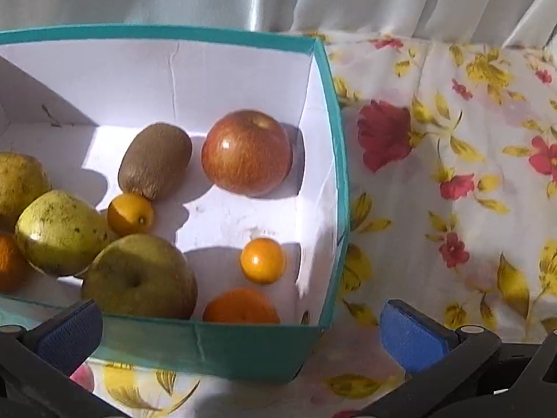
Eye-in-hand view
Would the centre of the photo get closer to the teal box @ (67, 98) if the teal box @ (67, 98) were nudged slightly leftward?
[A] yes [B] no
[B]
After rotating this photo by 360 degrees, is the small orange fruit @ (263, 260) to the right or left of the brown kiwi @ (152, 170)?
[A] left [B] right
[B]
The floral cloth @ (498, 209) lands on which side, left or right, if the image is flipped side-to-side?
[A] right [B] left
[B]
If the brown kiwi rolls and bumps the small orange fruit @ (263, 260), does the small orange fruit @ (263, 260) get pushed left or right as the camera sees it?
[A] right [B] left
[A]
